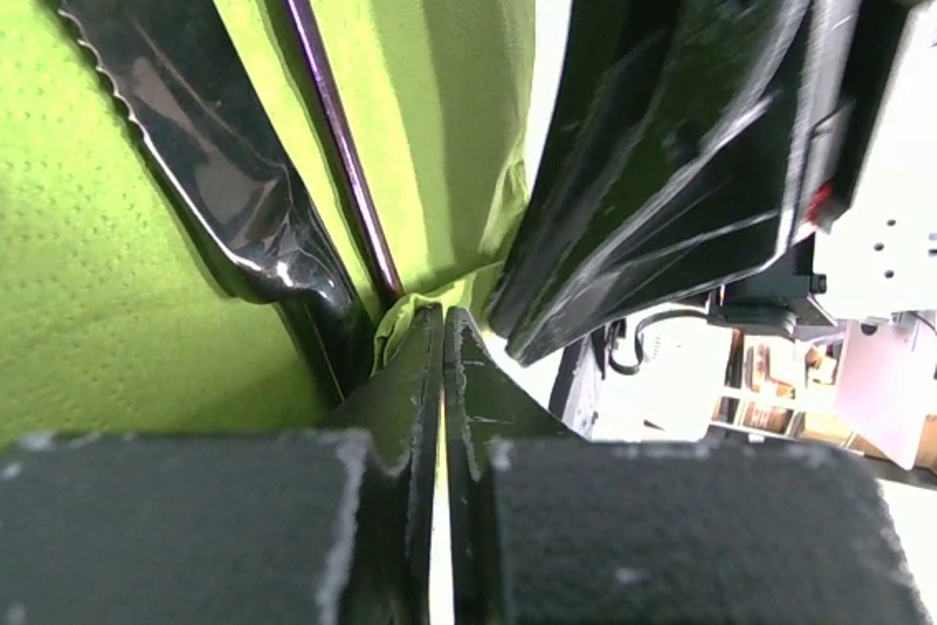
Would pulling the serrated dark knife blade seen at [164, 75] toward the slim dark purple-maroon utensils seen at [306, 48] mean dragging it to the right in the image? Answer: Yes
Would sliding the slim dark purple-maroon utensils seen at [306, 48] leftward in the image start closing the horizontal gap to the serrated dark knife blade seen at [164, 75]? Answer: Yes
